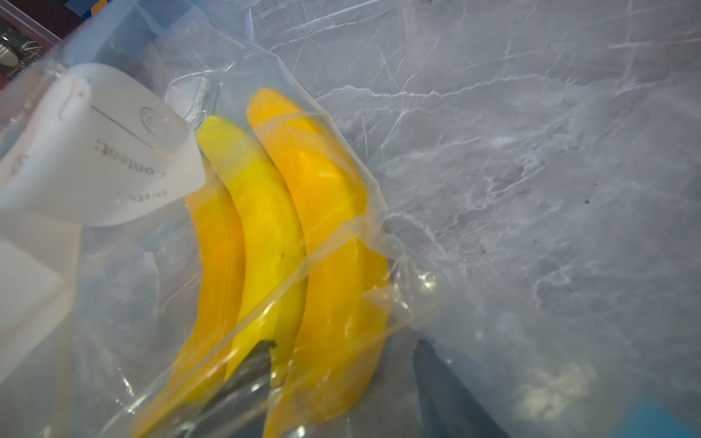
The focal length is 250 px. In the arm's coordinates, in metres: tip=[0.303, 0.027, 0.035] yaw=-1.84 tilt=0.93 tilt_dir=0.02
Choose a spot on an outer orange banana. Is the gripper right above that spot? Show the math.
Outer orange banana: at (330, 234)
Spot straight below the gripper: (364, 349)
Gap right in the picture ≈ -0.004 m
Gap up in the picture ≈ 0.044 m
Picture right, in the arm's axes = (cos(yaw), sin(yaw)) = (cos(-1.84), sin(-1.84)) = (-0.266, -0.964)
Picture up, in the arm's axes = (-sin(yaw), cos(yaw)) = (0.964, -0.266)
Move = gap right × picture right + gap up × picture up = -0.004 × (-0.266, -0.964) + 0.044 × (0.964, -0.266) = (0.043, -0.008) m
Target = tip + move = (0.303, 0.027) + (0.043, -0.008) = (0.346, 0.019) m
Distance to move = √(0.043² + (-0.008)²) = 0.044 m
Lined up (within 0.02 m)? 0.044 ≥ 0.02, so no
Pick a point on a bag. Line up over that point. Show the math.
Bag: at (114, 303)
Spot straight below the gripper: (364, 349)
Gap right in the picture ≈ -0.196 m
Gap up in the picture ≈ 0.024 m
Picture right, in the arm's axes = (cos(yaw), sin(yaw)) = (cos(-1.84), sin(-1.84)) = (-0.266, -0.964)
Picture up, in the arm's axes = (-sin(yaw), cos(yaw)) = (0.964, -0.266)
Move = gap right × picture right + gap up × picture up = -0.196 × (-0.266, -0.964) + 0.024 × (0.964, -0.266) = (0.075, 0.183) m
Target = tip + move = (0.303, 0.027) + (0.075, 0.183) = (0.378, 0.210) m
Distance to move = √(0.075² + 0.183²) = 0.198 m
Lined up before moving (within 0.02 m)? 0.198 ≥ 0.02, so no
